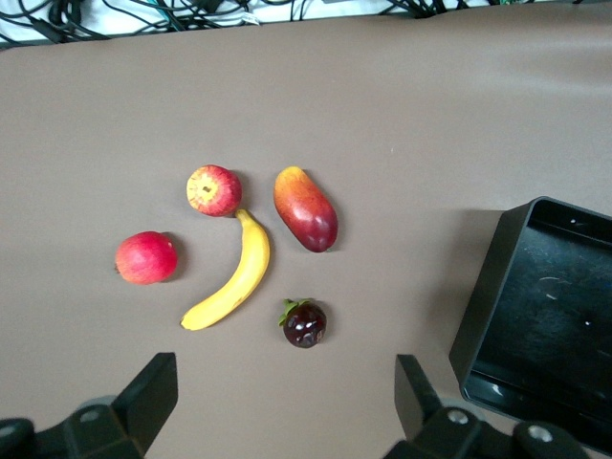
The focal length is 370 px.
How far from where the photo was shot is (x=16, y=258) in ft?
1.94

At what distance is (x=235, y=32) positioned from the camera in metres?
0.54

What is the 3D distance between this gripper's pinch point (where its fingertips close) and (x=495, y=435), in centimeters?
8.7

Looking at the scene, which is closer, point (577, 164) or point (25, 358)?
point (577, 164)

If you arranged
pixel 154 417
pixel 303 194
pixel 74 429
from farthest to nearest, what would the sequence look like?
1. pixel 303 194
2. pixel 154 417
3. pixel 74 429

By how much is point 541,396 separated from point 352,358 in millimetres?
256

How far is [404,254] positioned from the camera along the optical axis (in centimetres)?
51.5

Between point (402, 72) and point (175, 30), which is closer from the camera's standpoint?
point (402, 72)

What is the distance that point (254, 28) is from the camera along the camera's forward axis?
0.54 m

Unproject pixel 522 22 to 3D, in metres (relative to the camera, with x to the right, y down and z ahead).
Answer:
(0.284, -0.281, 0.488)

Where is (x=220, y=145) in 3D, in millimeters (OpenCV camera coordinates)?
(-131, -129, 545)

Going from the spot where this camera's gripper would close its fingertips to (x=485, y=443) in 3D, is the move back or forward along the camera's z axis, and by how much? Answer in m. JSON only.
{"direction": "back", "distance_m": 0.065}

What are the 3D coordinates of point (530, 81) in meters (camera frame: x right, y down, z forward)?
(0.294, -0.202, 0.489)

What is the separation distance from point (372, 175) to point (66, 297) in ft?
1.68

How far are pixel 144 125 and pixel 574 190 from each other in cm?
61.4

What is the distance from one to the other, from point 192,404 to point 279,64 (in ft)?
1.72

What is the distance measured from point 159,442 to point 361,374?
33.3cm

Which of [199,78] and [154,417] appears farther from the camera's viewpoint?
[199,78]

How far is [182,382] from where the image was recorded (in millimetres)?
561

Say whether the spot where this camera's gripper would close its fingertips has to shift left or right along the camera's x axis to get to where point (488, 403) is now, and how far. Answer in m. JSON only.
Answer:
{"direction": "right", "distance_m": 0.221}

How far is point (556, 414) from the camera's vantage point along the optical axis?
1.519 ft

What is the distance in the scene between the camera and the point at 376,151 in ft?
1.70

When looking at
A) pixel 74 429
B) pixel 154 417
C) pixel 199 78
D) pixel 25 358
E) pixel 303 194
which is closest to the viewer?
pixel 74 429

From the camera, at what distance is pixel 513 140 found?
1.617 ft

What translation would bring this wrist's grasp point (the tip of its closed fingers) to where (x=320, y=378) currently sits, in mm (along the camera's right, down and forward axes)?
(27, 147, 370)

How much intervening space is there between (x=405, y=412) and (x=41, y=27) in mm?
719

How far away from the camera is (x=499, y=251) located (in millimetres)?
449
